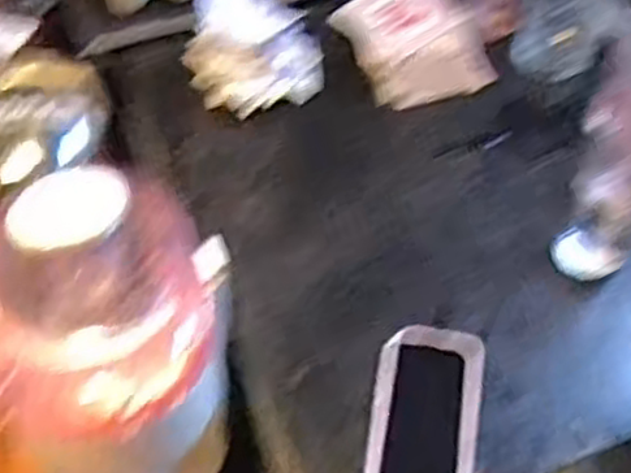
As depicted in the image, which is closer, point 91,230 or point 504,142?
point 91,230

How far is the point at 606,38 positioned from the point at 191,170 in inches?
17.71

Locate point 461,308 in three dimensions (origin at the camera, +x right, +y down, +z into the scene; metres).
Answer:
(0.133, 0.066, 0.834)

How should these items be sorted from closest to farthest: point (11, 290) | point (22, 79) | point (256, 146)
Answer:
point (11, 290) < point (22, 79) < point (256, 146)

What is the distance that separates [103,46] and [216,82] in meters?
0.158

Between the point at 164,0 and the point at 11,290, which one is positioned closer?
the point at 11,290

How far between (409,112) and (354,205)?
0.409 ft

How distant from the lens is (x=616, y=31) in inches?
37.03

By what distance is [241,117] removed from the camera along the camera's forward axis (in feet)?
2.973

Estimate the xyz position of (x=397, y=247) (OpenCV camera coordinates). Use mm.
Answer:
(75, 10, 841)

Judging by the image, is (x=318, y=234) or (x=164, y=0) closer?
(x=318, y=234)

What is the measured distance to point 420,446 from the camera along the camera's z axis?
0.710m

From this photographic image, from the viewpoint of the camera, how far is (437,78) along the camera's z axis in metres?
0.924

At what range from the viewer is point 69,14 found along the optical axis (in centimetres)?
97.8

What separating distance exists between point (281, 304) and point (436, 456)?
7.52 inches

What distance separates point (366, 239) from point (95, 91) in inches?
10.91

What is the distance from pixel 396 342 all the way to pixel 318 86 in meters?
0.312

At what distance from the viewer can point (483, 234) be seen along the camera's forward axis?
2.839ft

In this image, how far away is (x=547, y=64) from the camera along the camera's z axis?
973 mm

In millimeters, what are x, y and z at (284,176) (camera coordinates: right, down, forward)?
(-29, -58, 878)

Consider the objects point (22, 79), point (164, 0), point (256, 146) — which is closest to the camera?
point (22, 79)

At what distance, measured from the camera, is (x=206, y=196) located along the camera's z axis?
85.9 centimetres

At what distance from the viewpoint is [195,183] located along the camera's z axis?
0.870 meters
